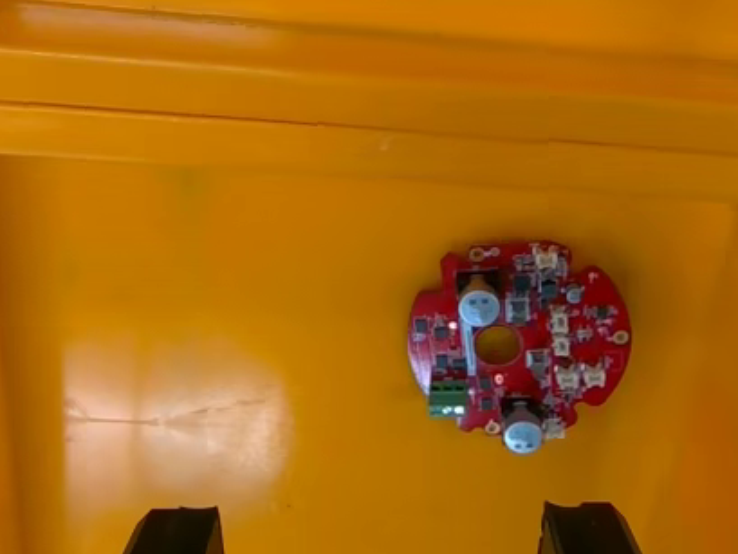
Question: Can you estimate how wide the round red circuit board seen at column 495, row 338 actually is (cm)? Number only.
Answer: 9.1

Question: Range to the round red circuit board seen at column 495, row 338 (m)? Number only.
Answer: 0.297

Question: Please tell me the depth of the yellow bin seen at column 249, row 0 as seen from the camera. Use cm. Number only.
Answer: 25.0

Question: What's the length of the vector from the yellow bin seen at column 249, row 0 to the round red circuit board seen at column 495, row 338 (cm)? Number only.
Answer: 16.6

